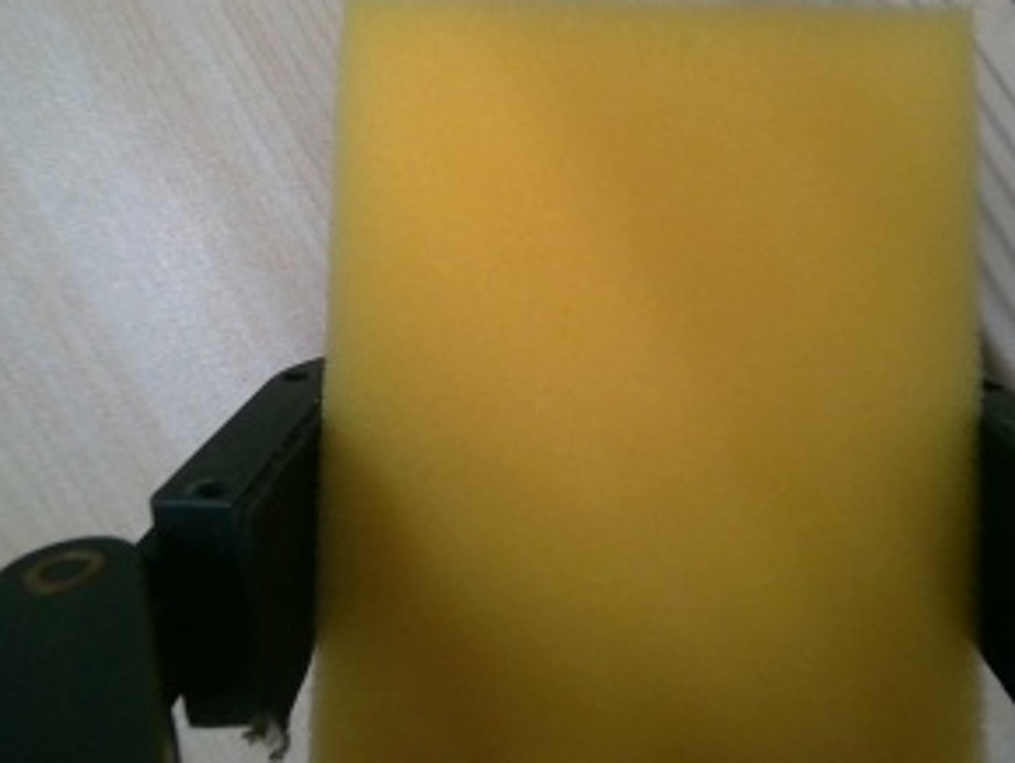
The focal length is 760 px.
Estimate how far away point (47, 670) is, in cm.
5.1
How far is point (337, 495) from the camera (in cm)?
7.6
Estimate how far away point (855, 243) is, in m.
0.074
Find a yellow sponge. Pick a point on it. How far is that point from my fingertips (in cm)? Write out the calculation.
Where the fingertips would meet: pixel (611, 386), depth ≈ 11.2 cm
Yellow sponge: pixel (649, 474), depth ≈ 7.3 cm
Forward = object depth − fingertip depth = 7.3 − 11.2 = -3.9 cm
Right of the fingertips ≈ 0.1 cm
Down from the fingertips ≈ 0.6 cm
Total distance = √(forward² + right² + down²) = √((-3.9)² + 0.1² + 0.6²) = 3.9 cm
